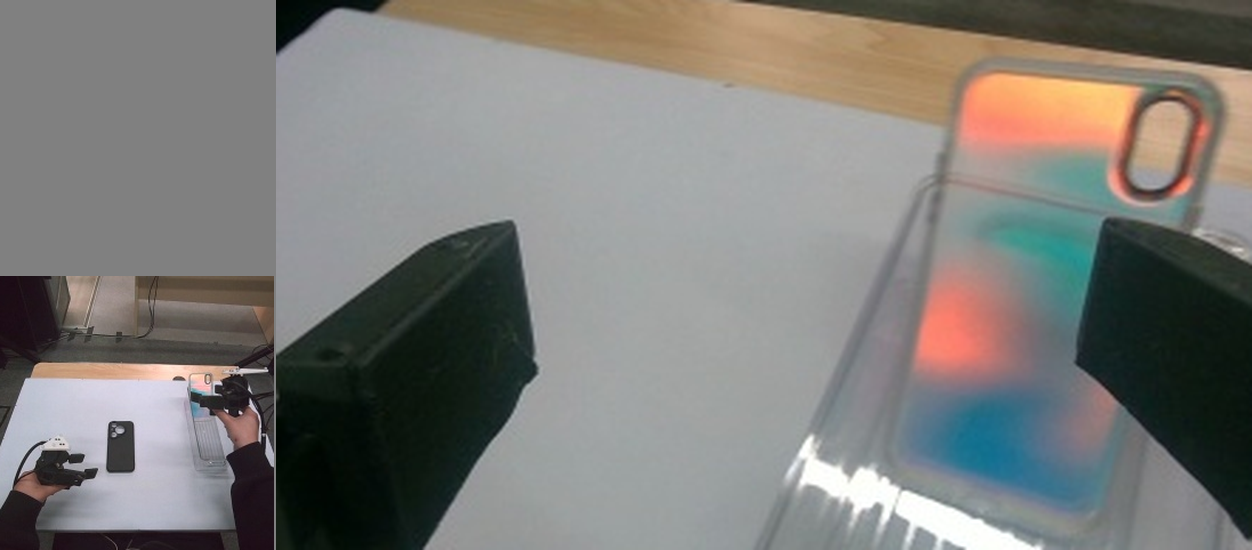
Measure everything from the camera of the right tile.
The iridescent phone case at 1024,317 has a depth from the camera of 19.6 centimetres.
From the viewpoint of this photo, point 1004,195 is 19.4 centimetres away.
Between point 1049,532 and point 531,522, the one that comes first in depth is point 1049,532.
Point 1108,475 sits 20.5 centimetres from the camera.
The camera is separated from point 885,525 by 22.0 centimetres.
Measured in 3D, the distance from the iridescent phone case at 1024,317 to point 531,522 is 20.4 centimetres.
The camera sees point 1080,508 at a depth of 20.8 centimetres.
